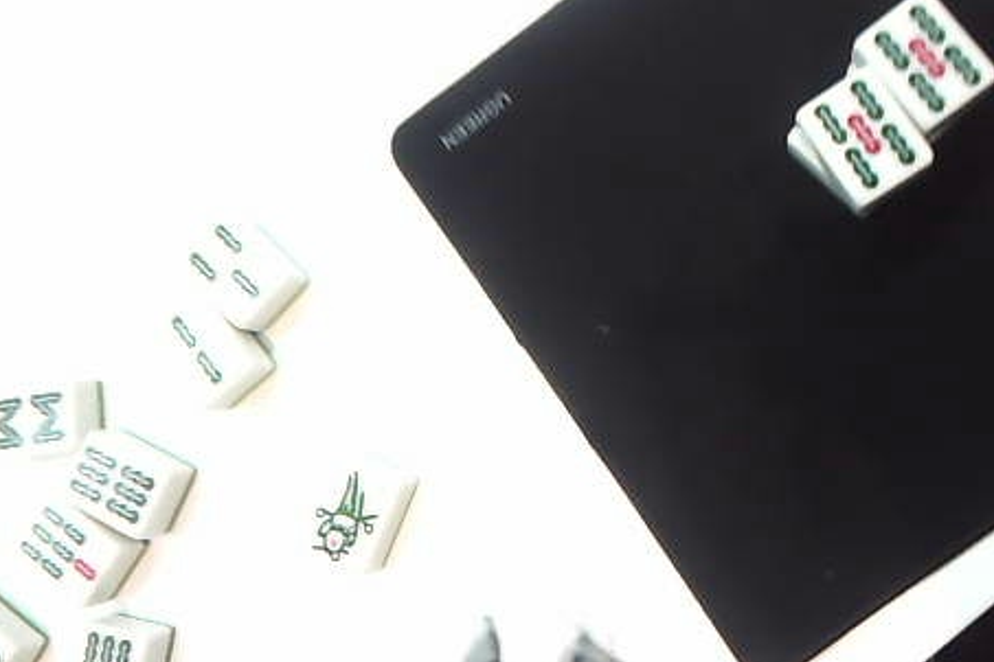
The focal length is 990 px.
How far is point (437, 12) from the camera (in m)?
0.457
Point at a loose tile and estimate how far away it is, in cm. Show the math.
Position in the image: (106, 496)
Edges: (75, 458), (176, 508)
Size in pixels = √((176 − 75)² + (508 − 458)²) = 113 px
Physical size ≈ 4.8 cm
Distance from the camera = focal length × physical size ÷ size in pixels = 990 × 4.8 ÷ 113 = 42.1 cm
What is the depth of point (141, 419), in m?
0.461
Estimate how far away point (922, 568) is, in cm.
39.2
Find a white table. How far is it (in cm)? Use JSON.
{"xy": [238, 12], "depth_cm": 47.5}
